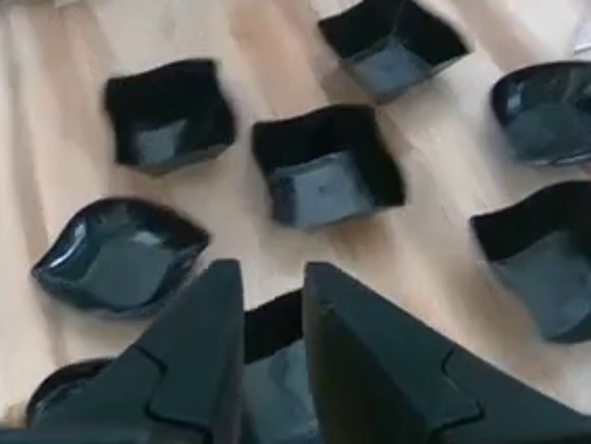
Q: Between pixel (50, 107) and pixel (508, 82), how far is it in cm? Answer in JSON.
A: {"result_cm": 33.9}
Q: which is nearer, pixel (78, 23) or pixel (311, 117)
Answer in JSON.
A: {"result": "pixel (311, 117)"}
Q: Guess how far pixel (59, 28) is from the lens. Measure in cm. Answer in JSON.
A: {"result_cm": 56.2}
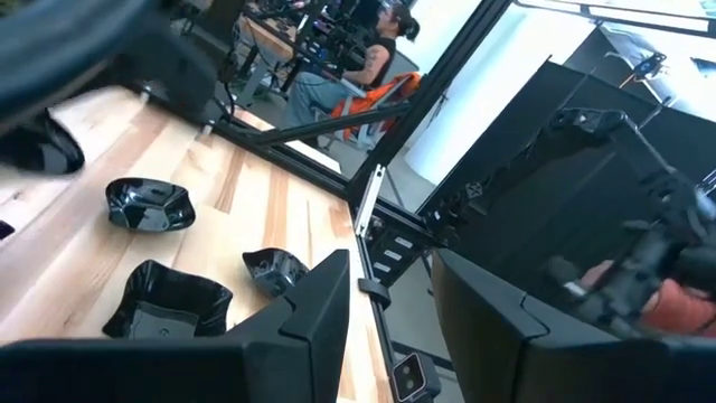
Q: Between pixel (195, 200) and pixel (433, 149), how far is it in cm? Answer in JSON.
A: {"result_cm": 368.7}
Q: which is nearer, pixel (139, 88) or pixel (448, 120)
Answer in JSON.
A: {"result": "pixel (139, 88)"}
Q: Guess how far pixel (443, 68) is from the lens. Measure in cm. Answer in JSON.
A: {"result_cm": 64.5}
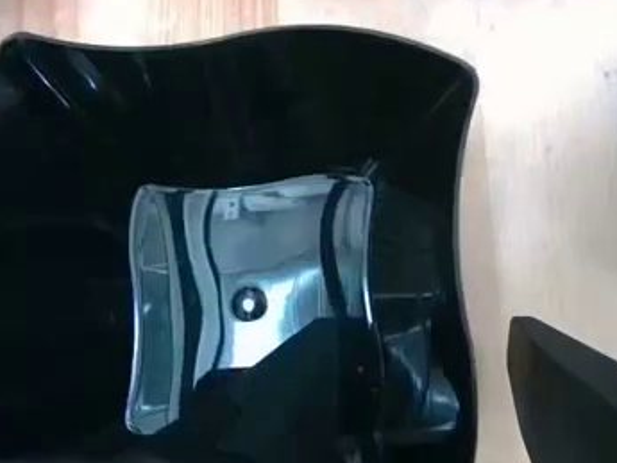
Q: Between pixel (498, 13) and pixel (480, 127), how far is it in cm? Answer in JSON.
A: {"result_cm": 2.7}
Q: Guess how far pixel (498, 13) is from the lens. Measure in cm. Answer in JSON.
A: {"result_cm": 12.6}
